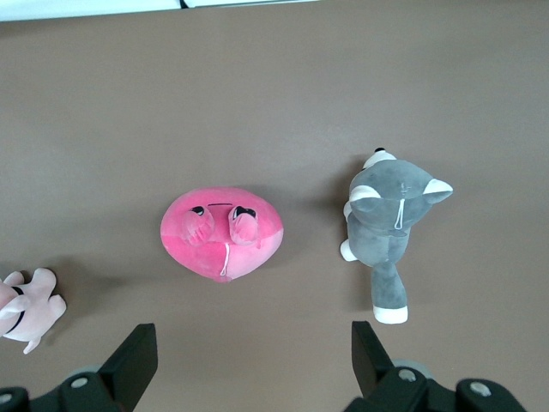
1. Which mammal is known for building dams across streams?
The beaver
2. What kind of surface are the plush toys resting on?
A plain greyish-brown surface
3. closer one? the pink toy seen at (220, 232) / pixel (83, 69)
the pink toy seen at (220, 232)
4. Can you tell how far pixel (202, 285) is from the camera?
0.615 meters
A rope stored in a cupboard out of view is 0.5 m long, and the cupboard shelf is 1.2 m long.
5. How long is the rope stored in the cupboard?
The rope is 0.5 m long.
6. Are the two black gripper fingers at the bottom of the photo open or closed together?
They are open, with a wide gap between them.
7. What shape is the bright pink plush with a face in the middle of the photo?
It is a rounded, blob-like oval.
